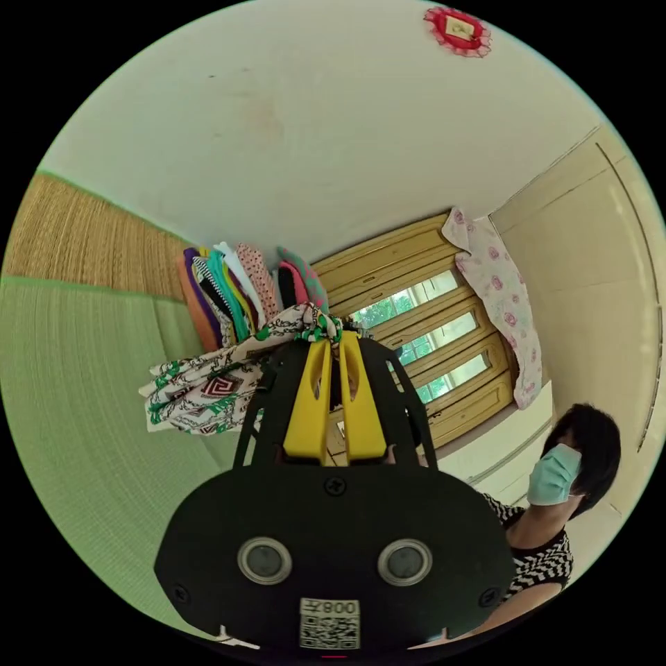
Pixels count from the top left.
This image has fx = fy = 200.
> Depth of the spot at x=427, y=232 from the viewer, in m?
1.69 m.
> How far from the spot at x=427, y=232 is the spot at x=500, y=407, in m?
2.12 m.
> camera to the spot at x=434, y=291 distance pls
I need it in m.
1.76 m.
